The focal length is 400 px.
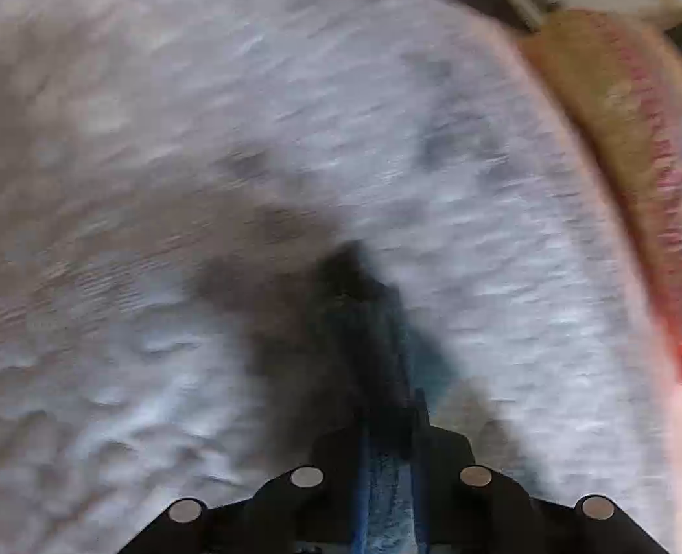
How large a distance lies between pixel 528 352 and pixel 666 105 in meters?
0.451

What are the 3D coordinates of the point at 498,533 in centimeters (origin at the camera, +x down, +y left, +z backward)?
(4.5, -2.6, -5.5)

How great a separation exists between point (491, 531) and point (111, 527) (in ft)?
0.368

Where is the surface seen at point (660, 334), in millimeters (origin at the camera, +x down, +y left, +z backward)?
(86, -502, -473)

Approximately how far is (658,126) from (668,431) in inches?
17.41

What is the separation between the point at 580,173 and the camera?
1.404 ft

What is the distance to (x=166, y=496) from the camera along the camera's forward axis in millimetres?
106

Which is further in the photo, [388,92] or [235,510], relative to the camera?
[388,92]

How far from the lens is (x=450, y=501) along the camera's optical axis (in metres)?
0.070

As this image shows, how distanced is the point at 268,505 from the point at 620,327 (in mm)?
430

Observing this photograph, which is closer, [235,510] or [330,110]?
[235,510]

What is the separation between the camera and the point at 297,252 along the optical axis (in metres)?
0.166

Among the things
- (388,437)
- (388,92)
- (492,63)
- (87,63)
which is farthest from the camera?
(492,63)

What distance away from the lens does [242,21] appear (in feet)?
0.648

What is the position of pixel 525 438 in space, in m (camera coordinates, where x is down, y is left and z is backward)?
(0.097, -0.109, -0.206)

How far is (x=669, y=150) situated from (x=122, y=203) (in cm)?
58.6

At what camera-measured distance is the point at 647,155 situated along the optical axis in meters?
0.399

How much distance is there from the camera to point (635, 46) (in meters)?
0.392

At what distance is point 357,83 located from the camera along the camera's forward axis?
23.1 cm

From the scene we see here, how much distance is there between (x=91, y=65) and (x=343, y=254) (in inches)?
6.06

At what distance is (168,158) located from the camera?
0.147 m

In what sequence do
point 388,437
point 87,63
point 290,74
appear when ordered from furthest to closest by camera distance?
point 290,74 > point 87,63 > point 388,437

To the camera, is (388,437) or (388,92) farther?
(388,92)
